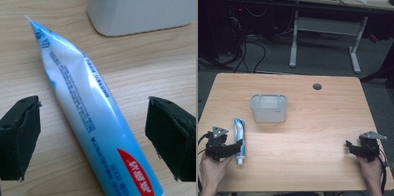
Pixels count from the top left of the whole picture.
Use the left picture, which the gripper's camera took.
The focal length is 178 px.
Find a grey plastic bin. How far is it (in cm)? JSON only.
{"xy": [144, 14], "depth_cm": 19.6}
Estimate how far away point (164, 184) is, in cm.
15.0
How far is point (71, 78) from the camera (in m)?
0.16
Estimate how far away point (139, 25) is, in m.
0.21
